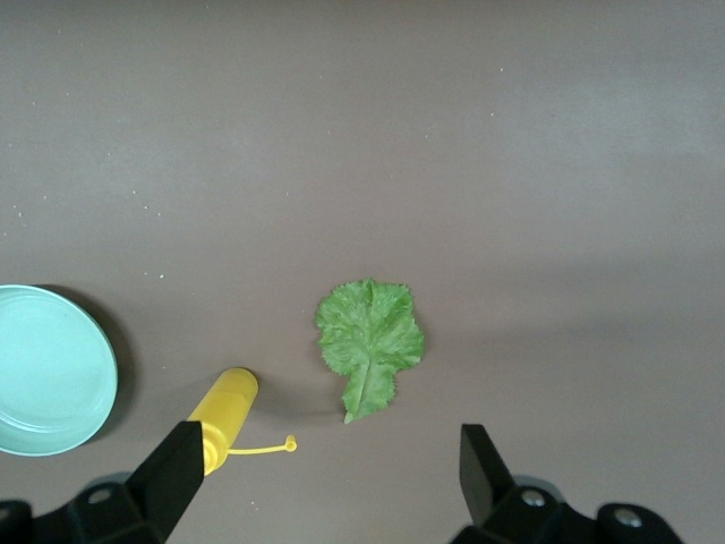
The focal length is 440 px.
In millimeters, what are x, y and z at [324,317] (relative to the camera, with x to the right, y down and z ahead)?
(-46, 49, 494)

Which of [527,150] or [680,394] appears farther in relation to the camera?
[680,394]

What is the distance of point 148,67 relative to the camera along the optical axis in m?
0.45

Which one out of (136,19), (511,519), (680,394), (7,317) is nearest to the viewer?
(511,519)

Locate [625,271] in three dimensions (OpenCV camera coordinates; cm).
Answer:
(29.5, -0.3, 49.3)

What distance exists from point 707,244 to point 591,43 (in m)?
0.26

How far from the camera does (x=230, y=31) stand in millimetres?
448

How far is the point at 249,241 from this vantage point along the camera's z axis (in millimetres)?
483

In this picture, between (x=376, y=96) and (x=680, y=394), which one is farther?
(x=680, y=394)

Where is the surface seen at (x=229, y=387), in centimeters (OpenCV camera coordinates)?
(-14.2, 11.8, 45.7)

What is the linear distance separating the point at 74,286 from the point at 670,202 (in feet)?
2.21

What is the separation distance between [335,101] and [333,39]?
6.2 centimetres

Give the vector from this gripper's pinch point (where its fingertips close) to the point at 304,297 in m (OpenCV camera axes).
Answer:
(-0.058, -0.033, 0.330)

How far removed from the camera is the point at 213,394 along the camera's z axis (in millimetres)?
438

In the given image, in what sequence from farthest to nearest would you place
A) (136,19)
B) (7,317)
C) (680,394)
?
(680,394)
(7,317)
(136,19)

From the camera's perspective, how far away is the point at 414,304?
0.50 meters

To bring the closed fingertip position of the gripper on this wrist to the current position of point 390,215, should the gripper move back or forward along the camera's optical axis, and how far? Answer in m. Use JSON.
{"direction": "forward", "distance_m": 0.316}

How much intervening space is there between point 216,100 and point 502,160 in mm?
310

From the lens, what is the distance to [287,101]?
1.507ft

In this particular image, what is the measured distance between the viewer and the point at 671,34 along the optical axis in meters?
0.45

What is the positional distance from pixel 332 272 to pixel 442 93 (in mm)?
224

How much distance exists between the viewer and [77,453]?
52.3 cm

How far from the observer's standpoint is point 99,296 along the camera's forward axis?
49.1 cm

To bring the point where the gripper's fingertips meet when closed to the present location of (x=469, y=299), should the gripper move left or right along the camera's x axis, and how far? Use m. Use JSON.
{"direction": "right", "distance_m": 0.129}

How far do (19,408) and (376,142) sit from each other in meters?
0.51

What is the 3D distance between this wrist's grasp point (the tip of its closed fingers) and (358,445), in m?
0.39

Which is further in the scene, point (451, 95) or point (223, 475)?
point (223, 475)
